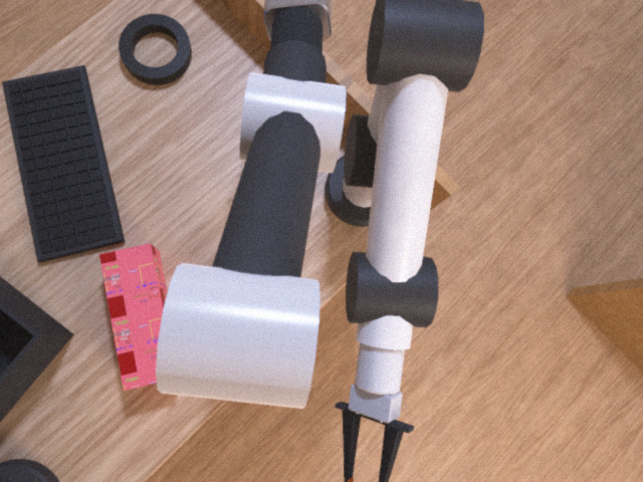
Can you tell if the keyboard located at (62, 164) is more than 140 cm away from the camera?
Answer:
no
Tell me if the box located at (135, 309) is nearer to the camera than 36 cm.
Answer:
no
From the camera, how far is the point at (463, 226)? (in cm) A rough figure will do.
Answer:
175 cm
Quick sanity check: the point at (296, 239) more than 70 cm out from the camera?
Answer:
no
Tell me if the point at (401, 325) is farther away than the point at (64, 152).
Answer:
no
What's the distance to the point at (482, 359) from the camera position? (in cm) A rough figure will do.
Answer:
168 cm
